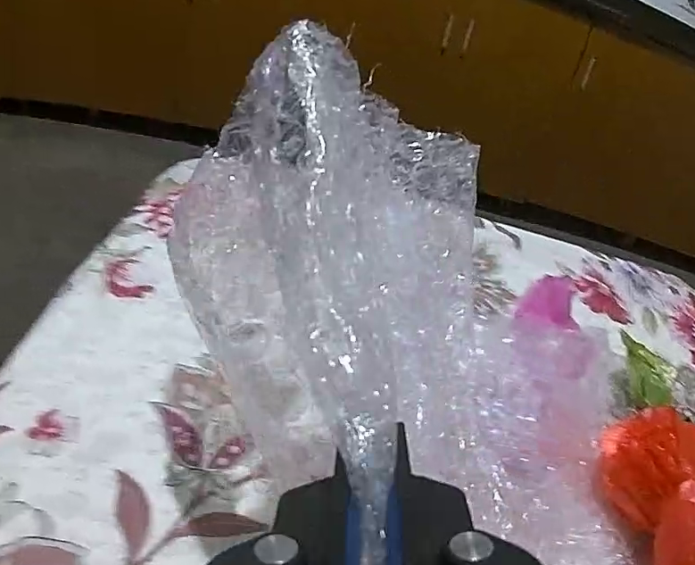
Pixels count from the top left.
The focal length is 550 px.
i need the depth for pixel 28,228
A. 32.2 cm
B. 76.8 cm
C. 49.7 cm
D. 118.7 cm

D. 118.7 cm

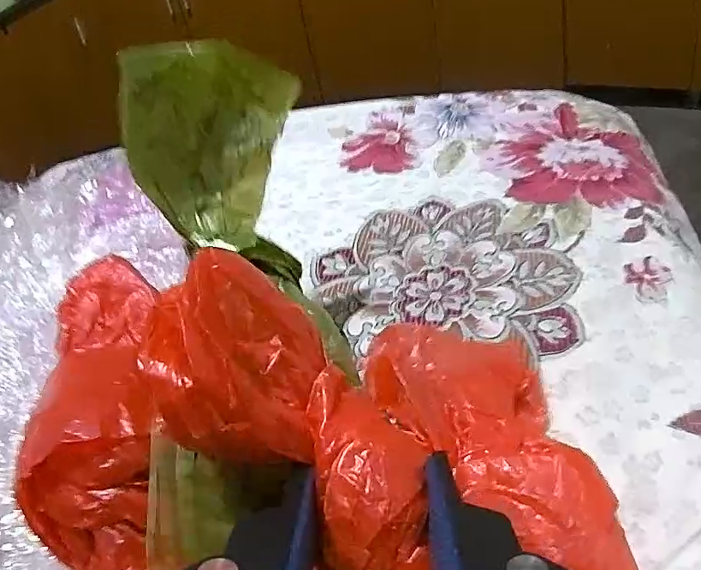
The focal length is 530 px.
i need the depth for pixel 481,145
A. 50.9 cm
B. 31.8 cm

B. 31.8 cm

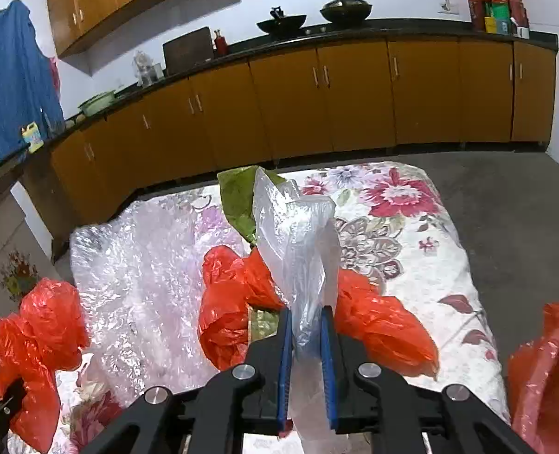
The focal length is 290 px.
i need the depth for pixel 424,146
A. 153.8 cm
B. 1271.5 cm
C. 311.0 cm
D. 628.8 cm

A. 153.8 cm

